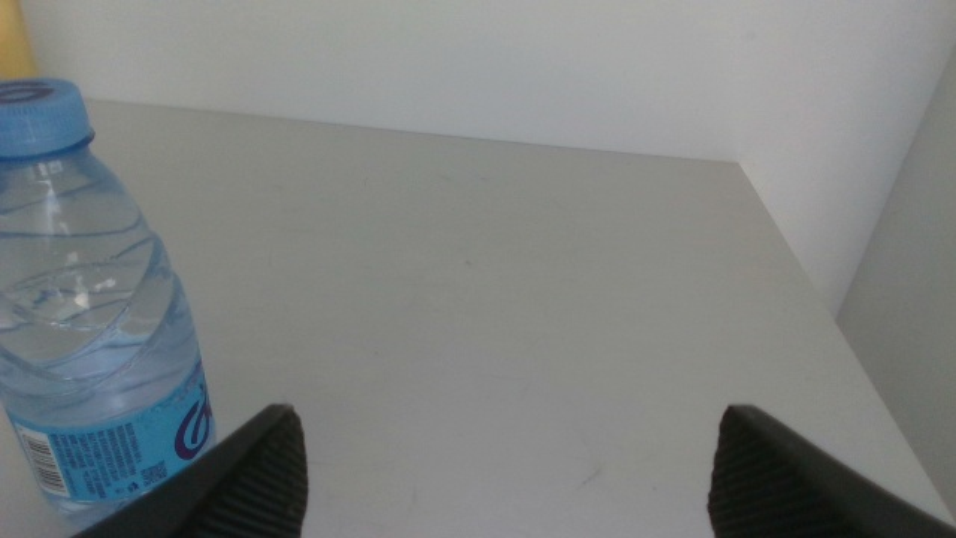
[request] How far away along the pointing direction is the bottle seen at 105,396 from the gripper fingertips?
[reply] about 86 mm
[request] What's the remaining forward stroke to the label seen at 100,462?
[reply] about 88 mm
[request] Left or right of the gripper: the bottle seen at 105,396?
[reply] left
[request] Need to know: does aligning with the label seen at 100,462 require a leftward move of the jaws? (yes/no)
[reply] yes
